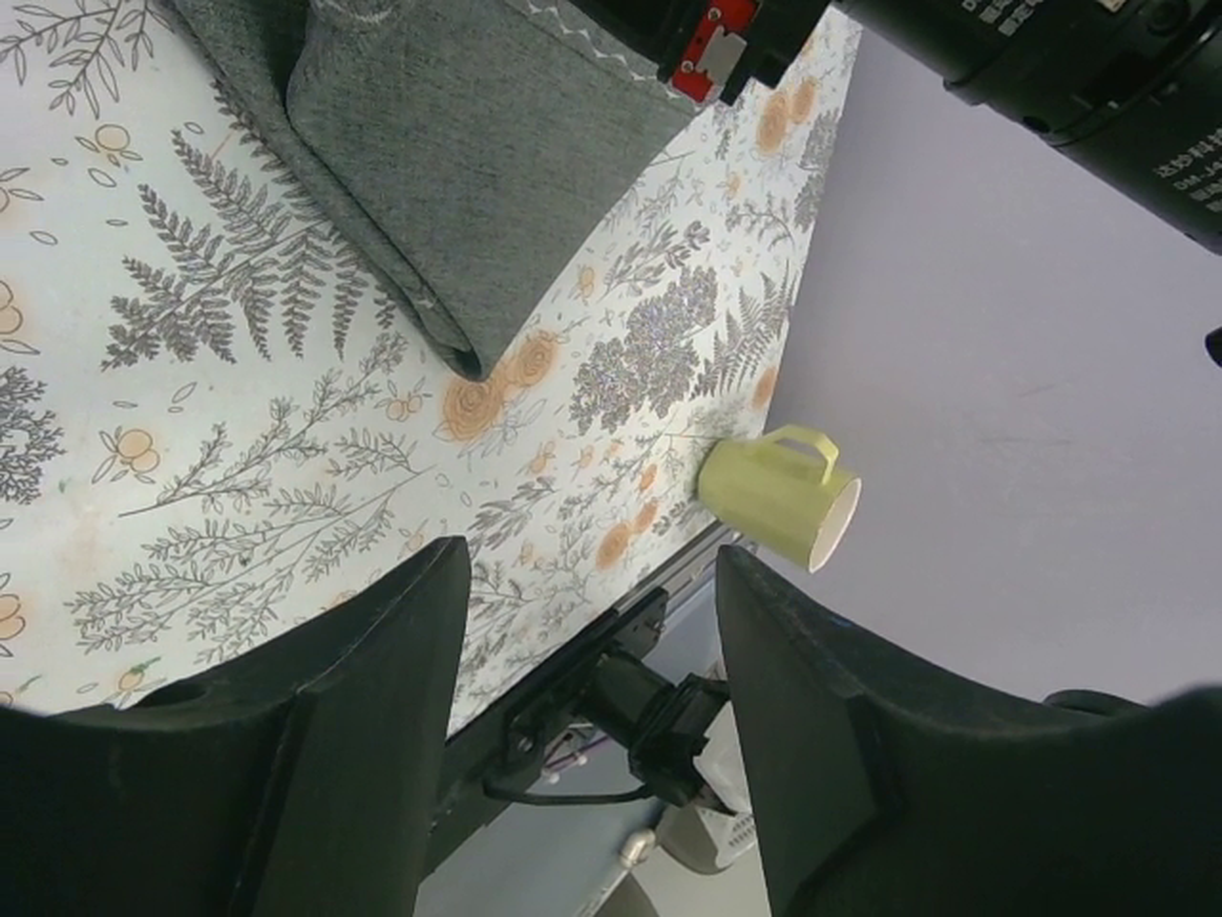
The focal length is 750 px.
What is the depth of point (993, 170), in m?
0.544
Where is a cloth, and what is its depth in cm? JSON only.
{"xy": [464, 134], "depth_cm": 27.5}
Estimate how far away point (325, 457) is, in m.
0.300
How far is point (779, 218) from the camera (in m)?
0.544
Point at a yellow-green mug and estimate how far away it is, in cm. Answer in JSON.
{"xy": [774, 491], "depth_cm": 55.8}
